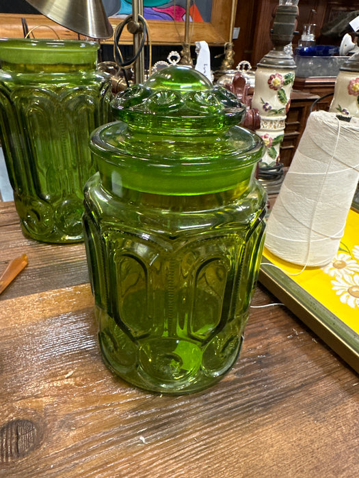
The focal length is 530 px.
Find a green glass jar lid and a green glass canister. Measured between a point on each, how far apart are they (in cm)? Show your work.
Green glass jar lid: at (176, 160), depth ≈ 33.8 cm
Green glass canister: at (174, 233), depth ≈ 35.7 cm
Difference in the image plane ≈ 4.6 cm
Depth difference = 35.7 − 33.8 = 1.9 cm
Total distance = √(difference in the image plane² + depth difference²) = √(4.6² + 1.9²) = 5.0 cm
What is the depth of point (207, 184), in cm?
35.2
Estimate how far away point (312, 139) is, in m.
0.519
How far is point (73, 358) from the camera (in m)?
0.444
